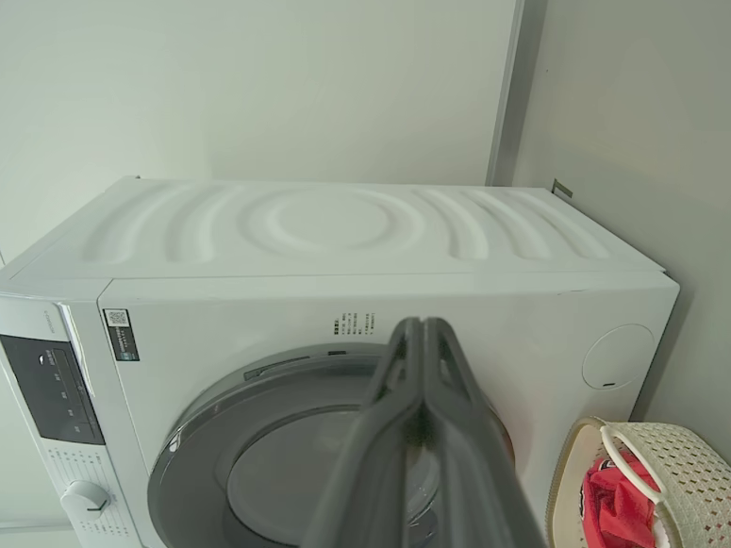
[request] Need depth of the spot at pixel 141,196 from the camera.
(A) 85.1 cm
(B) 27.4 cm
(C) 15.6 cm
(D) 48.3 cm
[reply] A
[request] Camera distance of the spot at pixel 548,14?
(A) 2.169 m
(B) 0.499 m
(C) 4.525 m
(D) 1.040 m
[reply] D
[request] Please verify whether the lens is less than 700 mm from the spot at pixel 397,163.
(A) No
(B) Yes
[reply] A
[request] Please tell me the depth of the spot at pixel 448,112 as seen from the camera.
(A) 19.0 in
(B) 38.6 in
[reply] B
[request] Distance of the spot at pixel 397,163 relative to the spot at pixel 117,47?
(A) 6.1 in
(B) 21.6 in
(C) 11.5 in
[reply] B
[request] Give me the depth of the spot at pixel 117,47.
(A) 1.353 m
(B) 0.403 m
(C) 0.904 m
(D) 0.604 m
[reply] C
